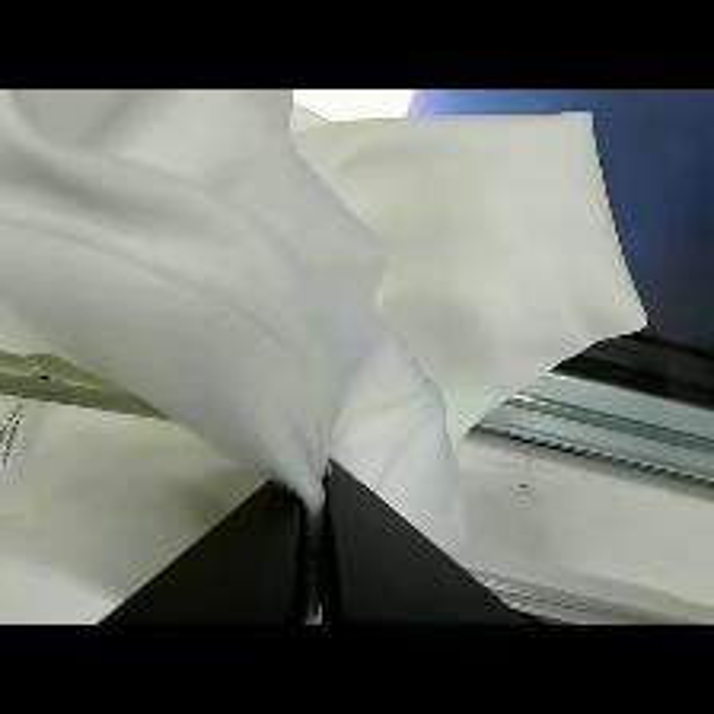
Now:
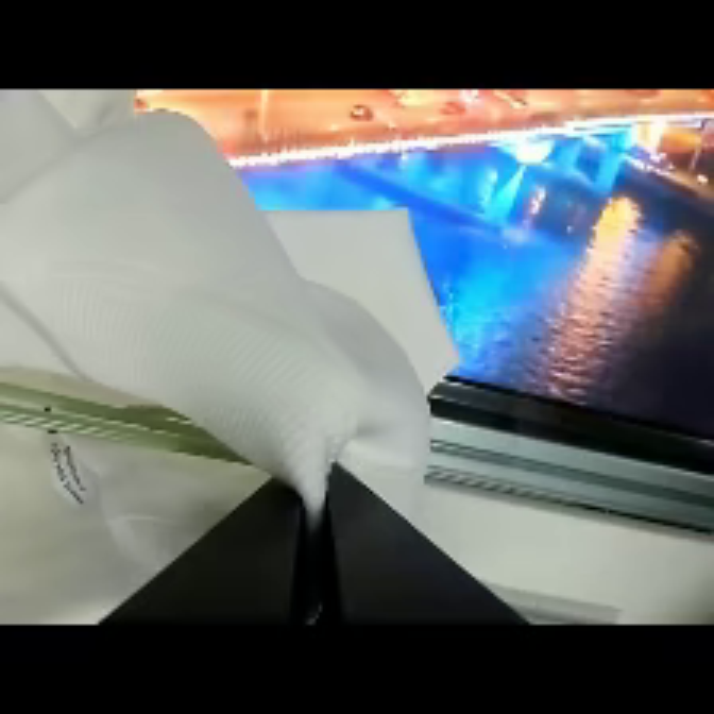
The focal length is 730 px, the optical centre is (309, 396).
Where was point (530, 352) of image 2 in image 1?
out of view
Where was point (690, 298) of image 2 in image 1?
out of view
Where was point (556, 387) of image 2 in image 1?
out of view
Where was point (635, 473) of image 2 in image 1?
out of view
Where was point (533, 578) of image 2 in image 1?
out of view
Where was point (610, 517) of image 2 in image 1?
out of view
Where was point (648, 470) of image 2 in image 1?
out of view
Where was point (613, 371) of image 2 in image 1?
out of view
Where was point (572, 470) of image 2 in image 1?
out of view
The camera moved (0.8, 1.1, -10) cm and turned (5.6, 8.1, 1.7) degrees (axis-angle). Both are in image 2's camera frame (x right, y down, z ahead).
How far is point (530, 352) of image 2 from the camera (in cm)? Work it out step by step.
Same point in image 1: out of view, so can't triangulate
Depth ≈ 45.4 cm
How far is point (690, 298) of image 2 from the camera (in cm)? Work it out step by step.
Same point in image 1: out of view, so can't triangulate
Depth ≈ 44.5 cm
